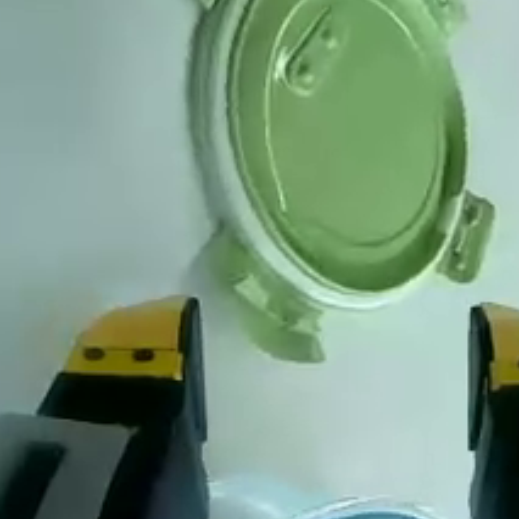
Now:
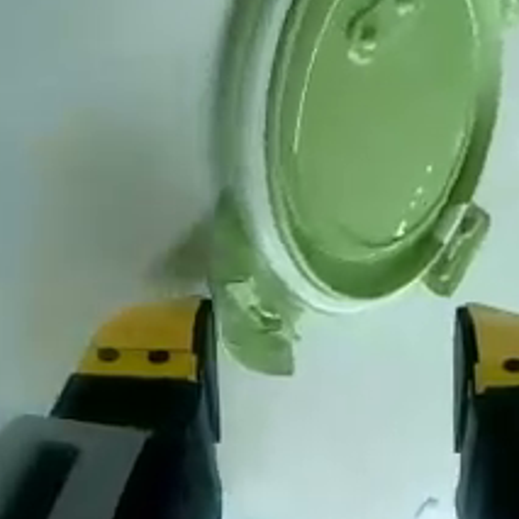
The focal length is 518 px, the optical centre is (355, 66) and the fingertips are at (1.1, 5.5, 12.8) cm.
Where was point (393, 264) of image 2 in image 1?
[400, 258]
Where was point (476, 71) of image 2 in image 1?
[431, 80]
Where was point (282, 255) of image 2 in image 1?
[283, 261]
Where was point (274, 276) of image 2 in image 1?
[281, 279]
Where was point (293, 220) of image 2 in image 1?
[287, 232]
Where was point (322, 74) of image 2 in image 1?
[276, 111]
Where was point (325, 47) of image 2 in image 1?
[273, 89]
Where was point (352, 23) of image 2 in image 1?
[288, 65]
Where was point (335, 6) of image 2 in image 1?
[273, 56]
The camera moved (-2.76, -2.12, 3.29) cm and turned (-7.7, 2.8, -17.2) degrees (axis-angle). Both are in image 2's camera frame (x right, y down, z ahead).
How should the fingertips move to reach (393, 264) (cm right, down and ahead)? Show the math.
Same point in image 1: (400, 258)
Lens distortion: noticeable, but triangulation still works here
With the camera's turn undone = (400, 258) rotated by (7.7, -2.8, 17.2) degrees = (327, 184)
Disparity in y = 184 - 264 = -80 px
Pixels from centre = 184 - 66 = 118 px
Depth = (focal length * move down - pixels from centre * move ahead) / disparity = (518 * (-2.12) - 118 * 3.29) / (-80) = (-1098.16 - 388.22) / (-80) = -1486.38 / (-80) = 18.6 cm
Right of the camera ≈ 1.5 cm
Down from the camera ≈ 7.5 cm
From the fingertips = (right, down, depth) - fingertips = (1.5, 7.5, 18.6) - (1.1, 5.5, 12.8) = (0.4, 2.0, 5.8) cm
Is that point where the fingertips would close? no
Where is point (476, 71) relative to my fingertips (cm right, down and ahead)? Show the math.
Same point in image 1: (431, 80)
Lens distortion: small
With the camera's turn undone = (431, 80) rotated by (7.7, -2.8, 17.2) degrees = (409, 29)
Disparity in x = 409 - 476 = -67 px
Pixels from centre = 409 - 355 = 54 px
Depth = (focal length * move right - pixels from centre * move ahead) / disparity = (518 * (-2.76) - 54 * 3.29) / (-67) = (-1429.68 - 177.66) / (-67) = -1607.34 / (-67) = 24.0 cm
Right of the camera = (x - centre x) * depth / focal length = (476 - 355) * 24.0 / 518 = 5.6 cm
Down from the camera = (y - centre y) * depth / focal length = (71 - 66) * 24.0 / 518 = 0.2 cm
From the fingertips = (right, down, depth) - fingertips = (5.6, 0.2, 24.0) - (1.1, 5.5, 12.8) = (4.5, -5.3, 11.2) cm
Is that point where the fingertips would close? no
